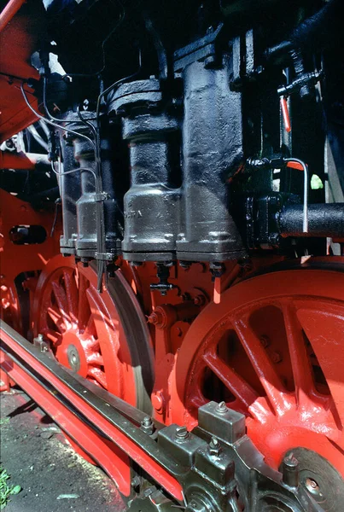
narrower than 2 cm, the nut and bolt near (290, 471)? No.
Confirm or deny: the wheel spoke near (298, 355) is wider than 4.2 cm. Yes.
So how long's the wheel spoke near (298, 355)? Round it. 39 cm.
how long the nut and bolt near (290, 471) is? Round it. 10 cm.
The steam cylinder near (209, 157): how long? Round it. 69 cm.
Which object has the greater depth, the nut and bolt near (290, 471) or the wheel spoke near (298, 355)? The wheel spoke.
